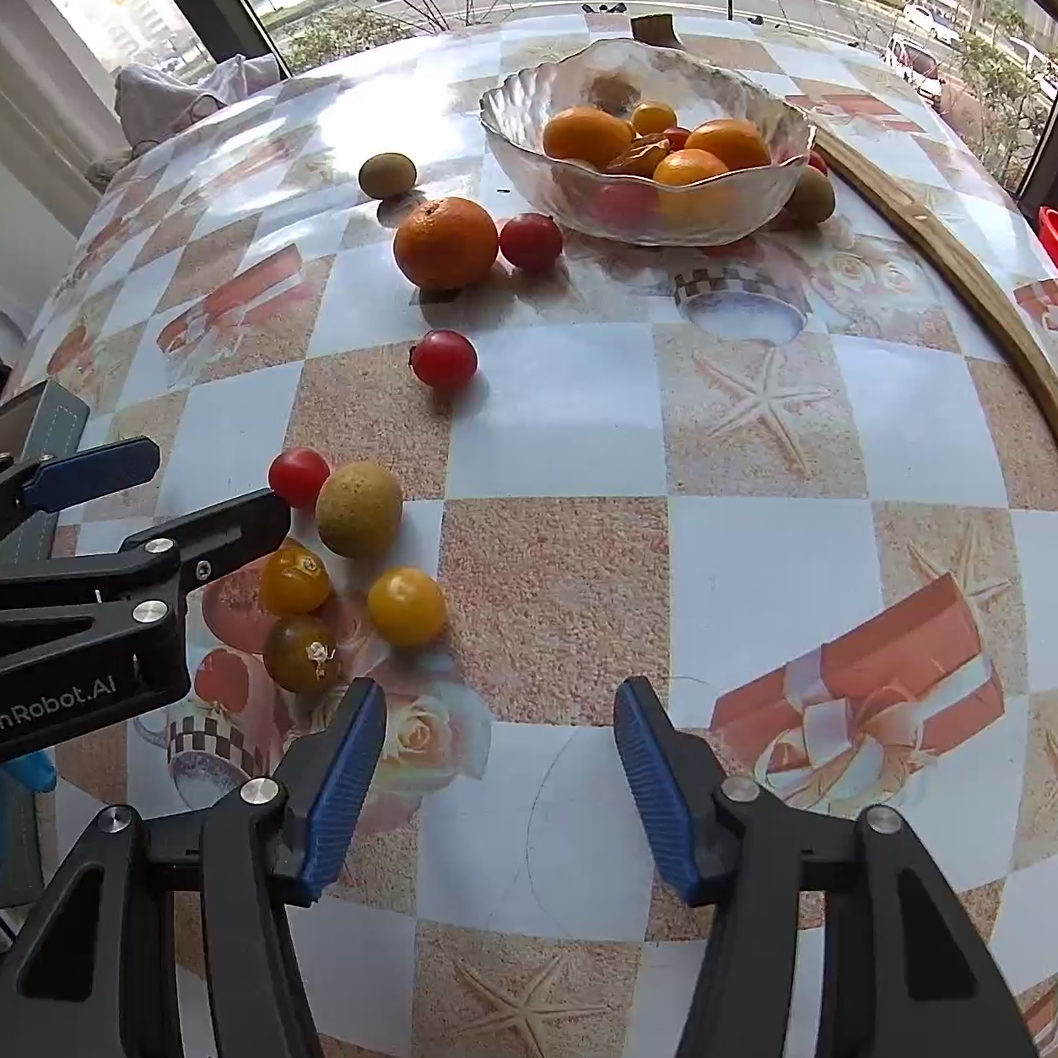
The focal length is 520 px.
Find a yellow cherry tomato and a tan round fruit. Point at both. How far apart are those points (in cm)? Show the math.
Yellow cherry tomato: pixel (405, 601), depth: about 13.2 cm
Tan round fruit: pixel (358, 514), depth: about 13.7 cm
Difference in the image plane: about 2.7 cm
Depth difference = 13.7 - 13.2 = 0.5 cm
Total distance = sqrt(difference in the image plane^2 + depth difference^2) = sqrt(2.7^2 + 0.5^2) = 2.7 cm
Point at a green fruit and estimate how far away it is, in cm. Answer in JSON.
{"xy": [385, 175], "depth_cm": 18.8}
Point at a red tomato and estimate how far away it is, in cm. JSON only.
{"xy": [531, 240], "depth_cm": 15.8}
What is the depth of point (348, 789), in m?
0.084
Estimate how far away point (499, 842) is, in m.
0.127
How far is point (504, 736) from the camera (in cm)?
13.4
